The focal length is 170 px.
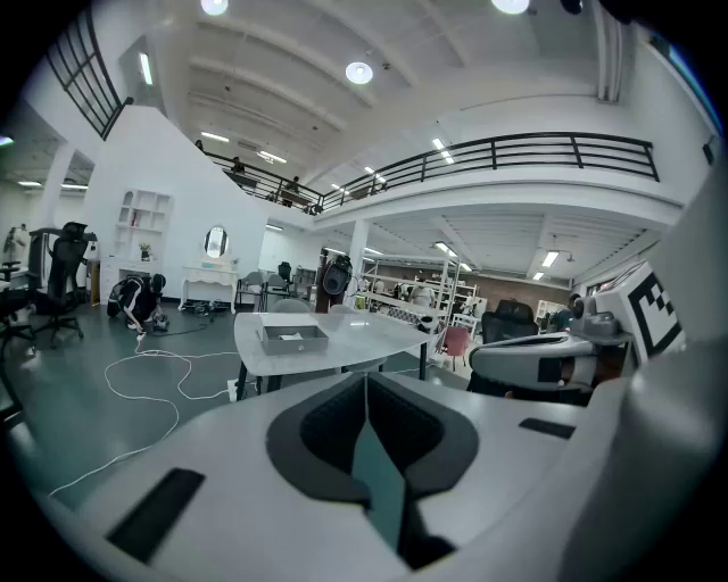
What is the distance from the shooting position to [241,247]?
2.912m

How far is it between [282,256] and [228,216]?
324.6 cm

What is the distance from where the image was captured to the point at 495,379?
0.395 feet

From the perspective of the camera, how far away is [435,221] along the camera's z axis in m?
3.245

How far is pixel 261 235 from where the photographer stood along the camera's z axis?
315.7 cm

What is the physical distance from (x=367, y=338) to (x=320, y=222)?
4980 mm

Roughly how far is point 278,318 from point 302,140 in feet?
25.047

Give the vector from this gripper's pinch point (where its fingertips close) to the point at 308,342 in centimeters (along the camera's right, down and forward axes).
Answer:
(-21.6, 14.3, 50.5)

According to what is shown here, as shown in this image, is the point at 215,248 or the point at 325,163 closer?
the point at 215,248

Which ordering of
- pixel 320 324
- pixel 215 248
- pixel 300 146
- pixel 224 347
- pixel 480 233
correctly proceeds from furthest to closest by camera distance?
pixel 300 146
pixel 480 233
pixel 215 248
pixel 224 347
pixel 320 324

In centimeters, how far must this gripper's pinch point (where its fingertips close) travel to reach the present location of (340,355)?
59.0

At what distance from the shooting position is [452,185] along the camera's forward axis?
2119 millimetres

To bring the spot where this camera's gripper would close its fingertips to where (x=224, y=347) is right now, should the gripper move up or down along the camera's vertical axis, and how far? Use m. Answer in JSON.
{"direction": "down", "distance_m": 0.607}

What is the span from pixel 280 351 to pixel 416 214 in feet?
9.972

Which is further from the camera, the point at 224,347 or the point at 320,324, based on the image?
the point at 224,347

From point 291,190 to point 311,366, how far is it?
6103 millimetres

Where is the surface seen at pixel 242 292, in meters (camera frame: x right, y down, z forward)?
(-2.206, 0.035, 2.752)

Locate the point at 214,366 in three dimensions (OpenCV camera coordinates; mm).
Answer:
(-1424, 724, 1249)

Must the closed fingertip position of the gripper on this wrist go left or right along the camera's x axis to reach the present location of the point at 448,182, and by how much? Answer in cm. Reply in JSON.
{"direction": "right", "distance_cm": 125.0}

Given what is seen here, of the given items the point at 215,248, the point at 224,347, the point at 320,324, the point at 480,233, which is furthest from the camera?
the point at 480,233

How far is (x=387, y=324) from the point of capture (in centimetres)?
131.8

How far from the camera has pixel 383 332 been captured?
1081mm

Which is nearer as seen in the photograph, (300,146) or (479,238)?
(479,238)

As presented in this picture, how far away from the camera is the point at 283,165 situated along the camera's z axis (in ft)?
20.519

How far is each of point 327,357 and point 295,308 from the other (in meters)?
0.695

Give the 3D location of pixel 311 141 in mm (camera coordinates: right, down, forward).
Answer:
(-2009, -5686, 5152)

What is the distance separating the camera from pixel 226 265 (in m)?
2.744
